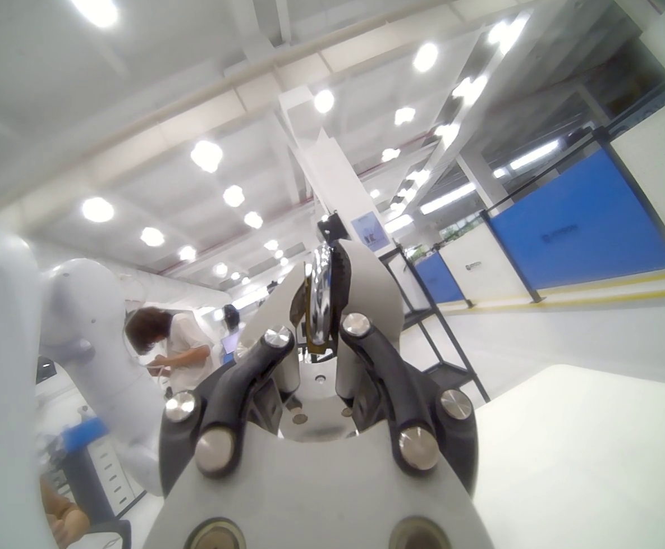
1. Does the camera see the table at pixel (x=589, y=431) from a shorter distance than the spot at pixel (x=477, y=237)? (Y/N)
Y
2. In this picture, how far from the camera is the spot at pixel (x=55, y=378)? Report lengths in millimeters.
3508mm
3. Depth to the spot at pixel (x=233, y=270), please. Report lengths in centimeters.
721.7cm
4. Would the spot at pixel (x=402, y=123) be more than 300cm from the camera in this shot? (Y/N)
Y
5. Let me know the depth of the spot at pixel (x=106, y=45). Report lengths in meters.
2.639m
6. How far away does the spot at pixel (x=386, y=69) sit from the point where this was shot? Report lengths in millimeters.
4145mm
